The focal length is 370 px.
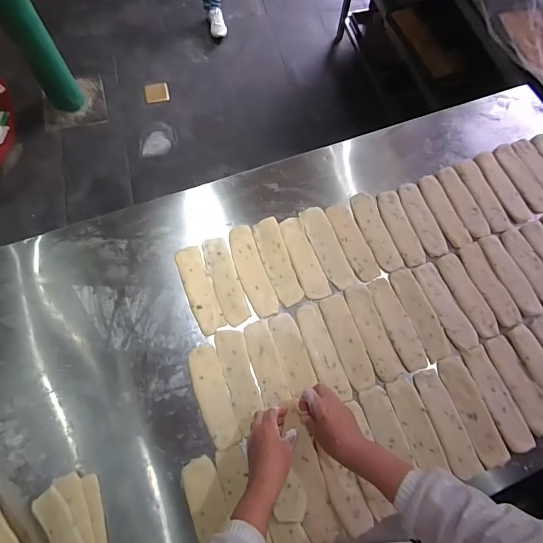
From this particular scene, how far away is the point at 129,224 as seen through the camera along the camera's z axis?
815 millimetres

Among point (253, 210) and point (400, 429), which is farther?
point (253, 210)

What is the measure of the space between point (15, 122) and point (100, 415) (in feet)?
5.984

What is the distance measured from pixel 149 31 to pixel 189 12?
257 mm

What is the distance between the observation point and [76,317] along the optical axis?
732mm

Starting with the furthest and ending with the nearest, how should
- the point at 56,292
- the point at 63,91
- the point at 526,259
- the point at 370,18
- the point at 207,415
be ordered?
1. the point at 370,18
2. the point at 63,91
3. the point at 526,259
4. the point at 56,292
5. the point at 207,415

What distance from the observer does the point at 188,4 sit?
2.166 meters

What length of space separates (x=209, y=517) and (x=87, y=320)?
1.394 ft

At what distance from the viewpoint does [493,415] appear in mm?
702

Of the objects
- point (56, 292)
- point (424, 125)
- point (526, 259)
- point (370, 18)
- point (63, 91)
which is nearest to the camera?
point (56, 292)

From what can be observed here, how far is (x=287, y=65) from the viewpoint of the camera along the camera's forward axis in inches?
83.78

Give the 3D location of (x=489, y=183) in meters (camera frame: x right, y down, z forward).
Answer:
(0.531, -0.214, 0.900)

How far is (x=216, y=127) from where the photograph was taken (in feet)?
5.977

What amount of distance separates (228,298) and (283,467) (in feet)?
1.102

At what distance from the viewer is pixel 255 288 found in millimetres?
773

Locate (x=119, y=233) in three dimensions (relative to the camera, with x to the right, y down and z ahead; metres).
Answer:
(-0.334, -0.083, 0.810)

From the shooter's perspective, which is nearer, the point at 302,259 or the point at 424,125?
the point at 302,259

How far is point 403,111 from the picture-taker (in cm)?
192.8

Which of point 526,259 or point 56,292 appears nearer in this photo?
point 56,292

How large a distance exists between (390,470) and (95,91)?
85.34 inches

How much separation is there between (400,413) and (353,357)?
133 mm

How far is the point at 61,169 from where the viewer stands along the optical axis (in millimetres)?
1757

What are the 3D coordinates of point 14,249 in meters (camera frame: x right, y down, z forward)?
(-0.526, -0.044, 0.754)
